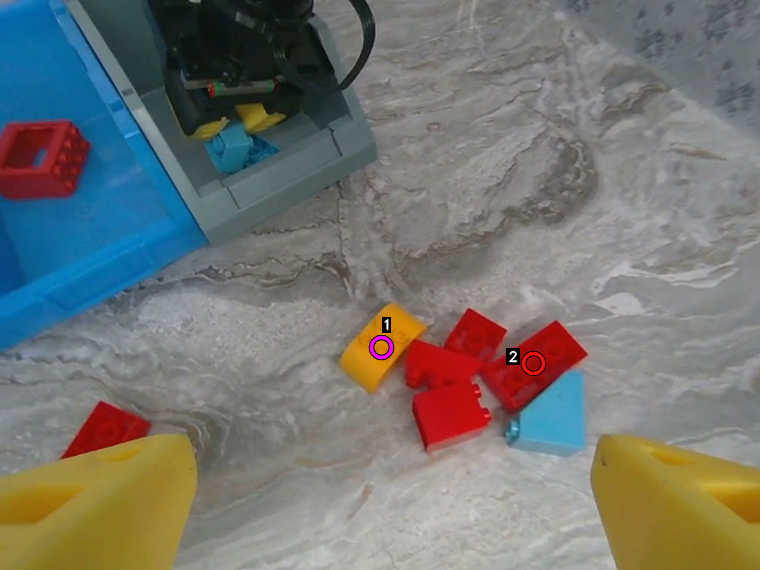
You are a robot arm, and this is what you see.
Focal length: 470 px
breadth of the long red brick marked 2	3 centimetres
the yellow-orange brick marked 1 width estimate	3 centimetres
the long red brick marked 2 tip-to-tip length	7 centimetres
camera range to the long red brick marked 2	31 centimetres
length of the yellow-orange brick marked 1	6 centimetres
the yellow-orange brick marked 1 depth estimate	32 centimetres
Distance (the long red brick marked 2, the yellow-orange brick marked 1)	10 centimetres
